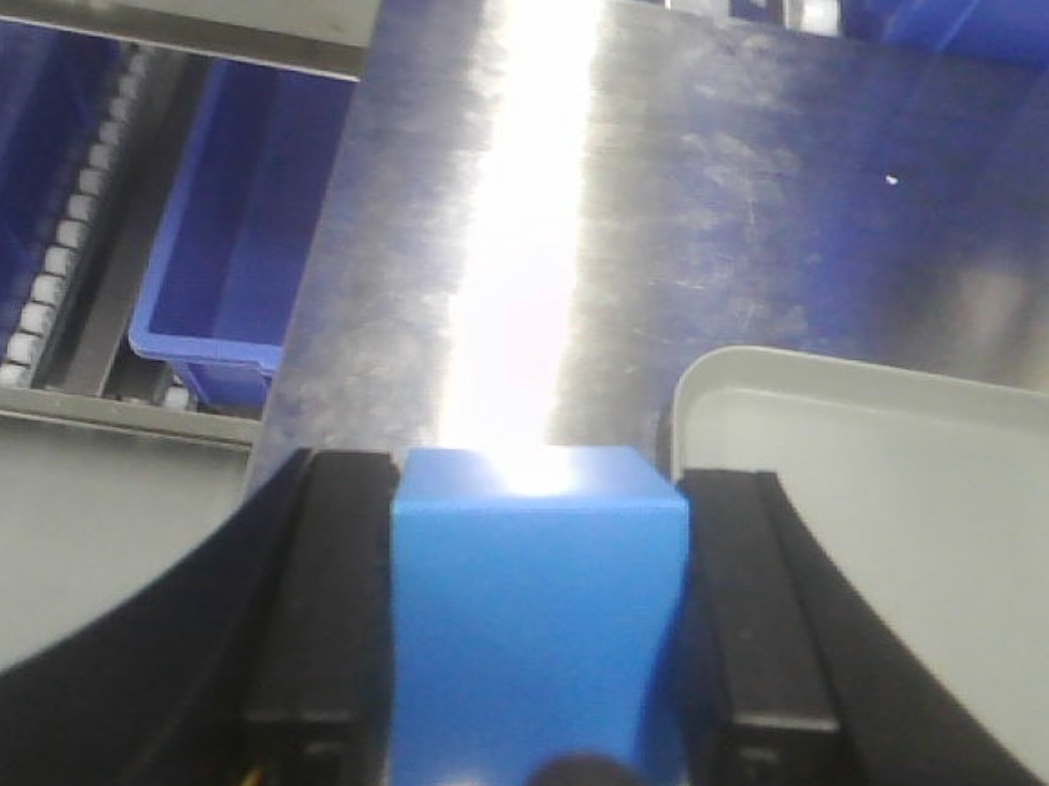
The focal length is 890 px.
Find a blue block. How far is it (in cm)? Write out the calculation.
Pixel: (538, 562)
Edges: (537, 766), (540, 449)
Apparent size = √((540 - 537)² + (766 - 449)²) = 317 px
Physical size ≈ 3.8 cm
Depth = focal length · physical size / apparent size = 890 · 3.8 / 317 = 10.7 cm
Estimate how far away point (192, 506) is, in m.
1.019
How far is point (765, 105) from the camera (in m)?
0.426
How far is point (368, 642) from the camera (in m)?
0.085
